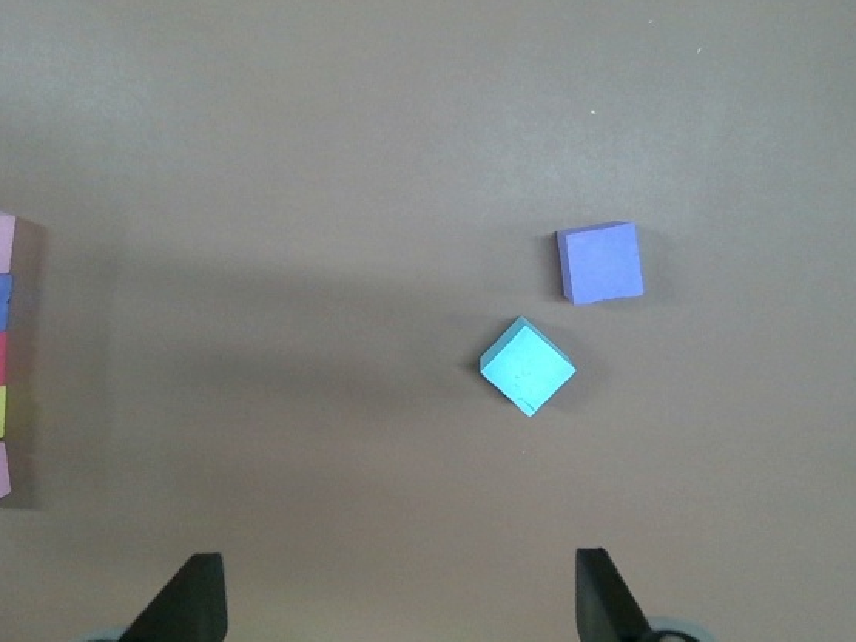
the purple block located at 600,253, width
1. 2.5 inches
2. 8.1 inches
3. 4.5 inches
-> 1
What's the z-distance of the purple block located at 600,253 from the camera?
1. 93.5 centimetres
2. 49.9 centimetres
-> 2
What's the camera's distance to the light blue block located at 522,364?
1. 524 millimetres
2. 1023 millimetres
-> 1
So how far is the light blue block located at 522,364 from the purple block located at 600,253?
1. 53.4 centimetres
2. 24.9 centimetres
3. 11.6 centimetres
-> 3
